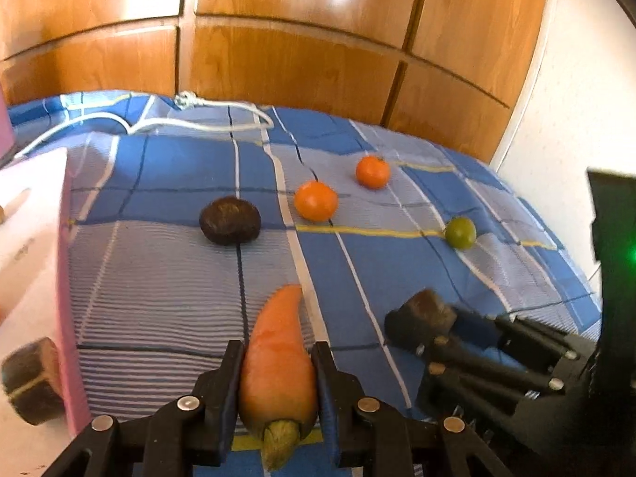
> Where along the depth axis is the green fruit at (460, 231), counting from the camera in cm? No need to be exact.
24
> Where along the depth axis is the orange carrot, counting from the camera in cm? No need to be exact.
11
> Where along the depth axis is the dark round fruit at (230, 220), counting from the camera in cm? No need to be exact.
19
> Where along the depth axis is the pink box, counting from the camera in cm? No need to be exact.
13
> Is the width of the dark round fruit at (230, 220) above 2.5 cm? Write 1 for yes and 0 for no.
1
